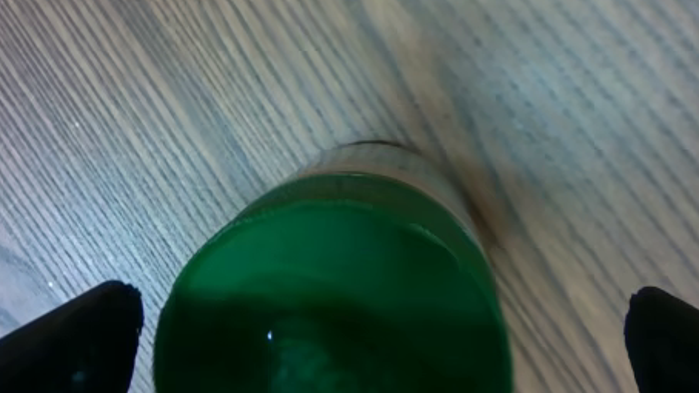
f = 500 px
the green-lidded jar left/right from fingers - 1.1 centimeters left
